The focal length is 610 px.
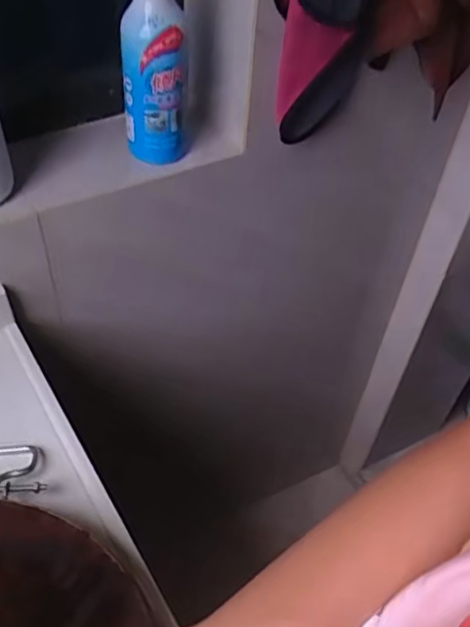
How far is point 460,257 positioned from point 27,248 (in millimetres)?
717

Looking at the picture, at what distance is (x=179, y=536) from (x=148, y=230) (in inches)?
32.26

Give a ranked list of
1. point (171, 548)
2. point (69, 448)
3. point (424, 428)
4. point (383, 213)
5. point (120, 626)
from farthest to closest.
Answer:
1. point (424, 428)
2. point (171, 548)
3. point (383, 213)
4. point (69, 448)
5. point (120, 626)

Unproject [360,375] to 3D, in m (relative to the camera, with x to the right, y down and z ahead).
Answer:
(0.251, 0.128, 1.248)

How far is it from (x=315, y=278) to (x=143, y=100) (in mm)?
440

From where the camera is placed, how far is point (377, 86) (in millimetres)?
781

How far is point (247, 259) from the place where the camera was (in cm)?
87.9

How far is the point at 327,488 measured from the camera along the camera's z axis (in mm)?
1424

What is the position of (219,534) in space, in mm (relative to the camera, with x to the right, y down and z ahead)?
(-34, 504, 1347)

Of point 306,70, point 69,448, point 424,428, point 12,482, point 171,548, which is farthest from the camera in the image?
point 424,428

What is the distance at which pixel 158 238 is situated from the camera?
0.75m

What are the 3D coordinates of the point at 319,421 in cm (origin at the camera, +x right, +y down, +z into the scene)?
(17.8, 23.0, 129.3)

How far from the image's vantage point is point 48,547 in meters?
0.44

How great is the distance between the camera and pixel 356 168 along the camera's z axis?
88.7cm

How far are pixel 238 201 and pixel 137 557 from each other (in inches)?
17.37

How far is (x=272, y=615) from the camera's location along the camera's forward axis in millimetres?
301

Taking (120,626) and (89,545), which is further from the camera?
(89,545)

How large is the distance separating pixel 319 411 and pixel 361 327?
0.22 metres

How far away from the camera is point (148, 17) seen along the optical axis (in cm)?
61.3

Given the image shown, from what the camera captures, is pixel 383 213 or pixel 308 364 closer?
pixel 383 213

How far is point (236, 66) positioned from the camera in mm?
697

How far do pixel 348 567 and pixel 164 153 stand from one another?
0.51 m

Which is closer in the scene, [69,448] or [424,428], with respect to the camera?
[69,448]
